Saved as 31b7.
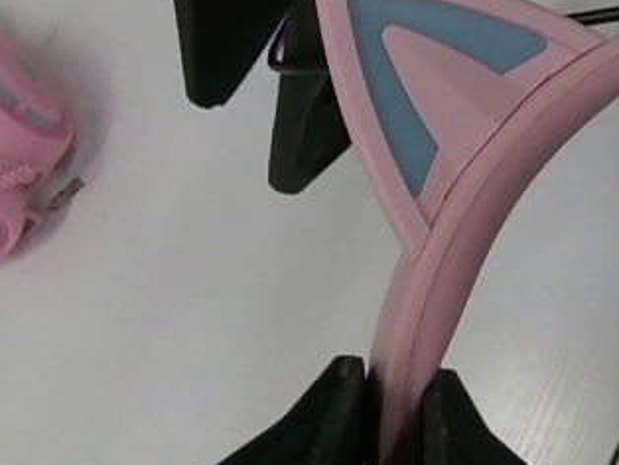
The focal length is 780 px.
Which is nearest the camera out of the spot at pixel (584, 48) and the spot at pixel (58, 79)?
spot at pixel (584, 48)
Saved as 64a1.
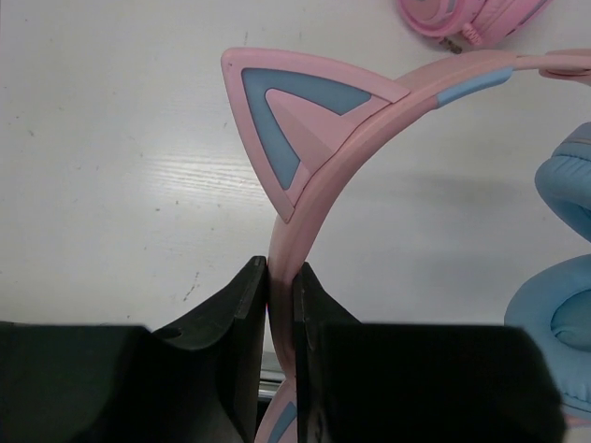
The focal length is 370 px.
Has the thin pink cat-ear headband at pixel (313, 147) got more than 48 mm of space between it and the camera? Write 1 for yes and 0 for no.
1
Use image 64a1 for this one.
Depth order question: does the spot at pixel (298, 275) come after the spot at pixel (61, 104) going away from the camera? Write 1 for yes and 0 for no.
0
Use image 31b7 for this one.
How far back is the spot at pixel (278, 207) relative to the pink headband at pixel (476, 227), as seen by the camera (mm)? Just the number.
351
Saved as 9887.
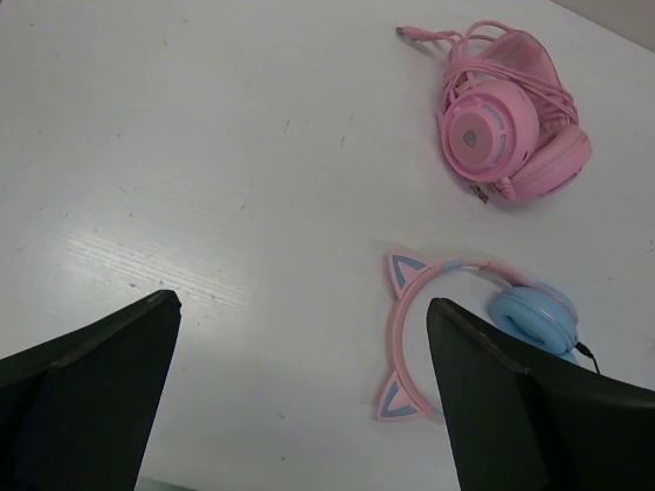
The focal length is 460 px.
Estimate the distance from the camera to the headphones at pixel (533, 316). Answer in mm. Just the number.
464
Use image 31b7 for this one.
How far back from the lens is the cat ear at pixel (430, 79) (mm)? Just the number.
132
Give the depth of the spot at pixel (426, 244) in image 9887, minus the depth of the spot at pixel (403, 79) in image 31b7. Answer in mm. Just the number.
389
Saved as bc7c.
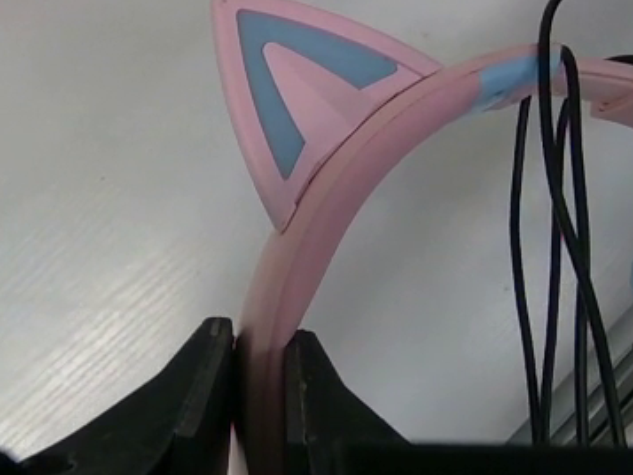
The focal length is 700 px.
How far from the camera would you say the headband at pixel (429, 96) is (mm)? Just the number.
150
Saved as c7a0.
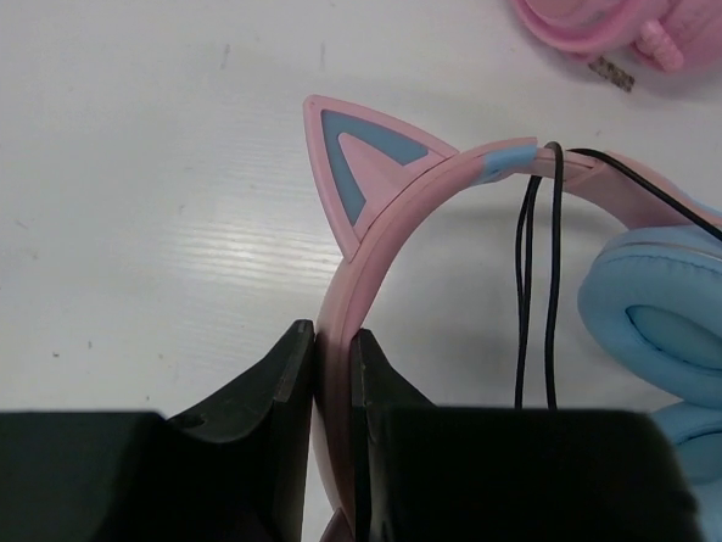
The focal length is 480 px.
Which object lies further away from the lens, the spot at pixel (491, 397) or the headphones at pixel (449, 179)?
spot at pixel (491, 397)
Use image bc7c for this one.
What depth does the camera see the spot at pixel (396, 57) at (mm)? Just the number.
155
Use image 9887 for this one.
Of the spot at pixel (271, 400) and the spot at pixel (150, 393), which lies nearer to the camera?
spot at pixel (150, 393)
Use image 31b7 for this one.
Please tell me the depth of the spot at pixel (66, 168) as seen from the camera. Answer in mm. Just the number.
552
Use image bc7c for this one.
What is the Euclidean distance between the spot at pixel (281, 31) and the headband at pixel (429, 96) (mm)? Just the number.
35
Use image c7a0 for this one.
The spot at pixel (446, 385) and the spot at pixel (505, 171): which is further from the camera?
spot at pixel (446, 385)
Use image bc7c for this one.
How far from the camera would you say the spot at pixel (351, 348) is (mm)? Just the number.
381
